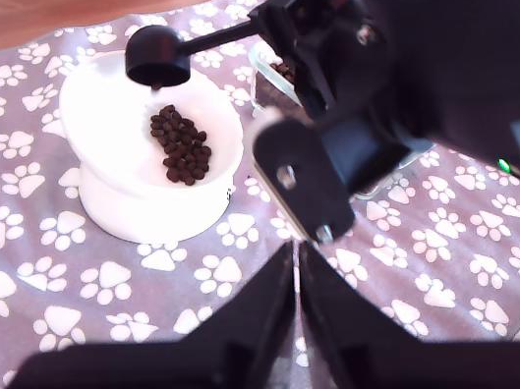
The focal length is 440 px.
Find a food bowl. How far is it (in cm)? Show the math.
Pixel: (129, 196)
Endpoints: (63, 129), (232, 175)
Span in the image = √((232 - 63)² + (175 - 129)²) = 175 px
True span ≈ 11.2 cm
Distance from the camera = focal length × true span / span in the image = 440 × 11.2 / 175 = 28.2 cm
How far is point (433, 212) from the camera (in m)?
0.41
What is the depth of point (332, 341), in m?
0.08
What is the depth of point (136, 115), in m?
0.35
